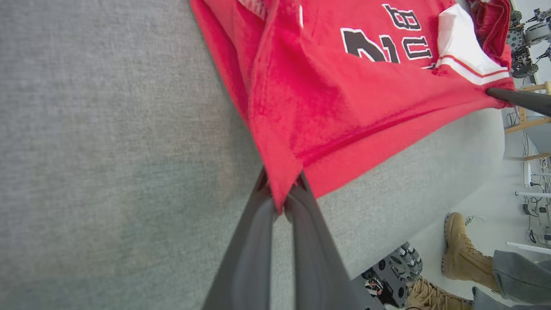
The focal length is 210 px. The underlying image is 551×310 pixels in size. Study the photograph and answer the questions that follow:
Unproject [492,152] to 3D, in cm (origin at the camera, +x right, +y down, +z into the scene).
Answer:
(41.5, 1.6, 38.2)

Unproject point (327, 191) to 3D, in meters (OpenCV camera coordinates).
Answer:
(0.038, 0.034, 0.152)

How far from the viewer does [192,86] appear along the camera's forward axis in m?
0.118

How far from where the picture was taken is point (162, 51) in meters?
0.112

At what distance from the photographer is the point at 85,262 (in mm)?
90

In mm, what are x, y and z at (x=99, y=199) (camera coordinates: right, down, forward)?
(-82, 26, 94)

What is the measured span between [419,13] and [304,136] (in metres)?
0.247

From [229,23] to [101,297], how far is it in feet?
0.520

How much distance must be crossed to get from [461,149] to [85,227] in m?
0.419

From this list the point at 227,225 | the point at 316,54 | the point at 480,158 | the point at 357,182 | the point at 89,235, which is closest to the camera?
the point at 89,235

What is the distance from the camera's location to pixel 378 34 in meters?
0.207

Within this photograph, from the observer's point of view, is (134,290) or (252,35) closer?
(134,290)

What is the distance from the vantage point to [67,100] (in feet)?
0.298

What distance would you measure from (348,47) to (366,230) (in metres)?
0.162

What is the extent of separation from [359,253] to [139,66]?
0.685 ft

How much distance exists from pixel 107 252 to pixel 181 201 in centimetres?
3.9

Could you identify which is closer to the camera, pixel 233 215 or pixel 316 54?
pixel 233 215

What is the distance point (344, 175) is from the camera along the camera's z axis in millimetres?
161

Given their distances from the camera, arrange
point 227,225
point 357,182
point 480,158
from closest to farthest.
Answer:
point 227,225, point 357,182, point 480,158

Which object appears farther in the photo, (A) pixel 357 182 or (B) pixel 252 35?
(A) pixel 357 182

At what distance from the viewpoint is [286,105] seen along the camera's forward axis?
0.140 metres

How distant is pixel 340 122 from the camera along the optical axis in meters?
0.159

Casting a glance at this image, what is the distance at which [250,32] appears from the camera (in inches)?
4.92
